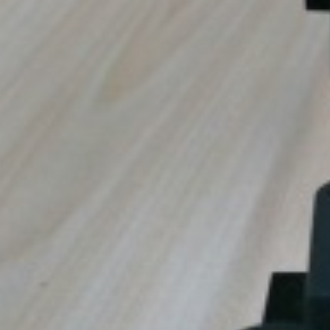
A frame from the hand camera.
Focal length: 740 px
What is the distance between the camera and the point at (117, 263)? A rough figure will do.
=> 0.21 metres
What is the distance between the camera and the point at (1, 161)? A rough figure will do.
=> 0.25 metres
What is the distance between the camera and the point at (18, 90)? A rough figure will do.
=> 0.27 metres
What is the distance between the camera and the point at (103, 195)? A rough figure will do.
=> 0.23 metres
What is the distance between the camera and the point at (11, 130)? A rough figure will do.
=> 0.26 metres
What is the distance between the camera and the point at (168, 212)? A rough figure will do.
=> 0.22 metres
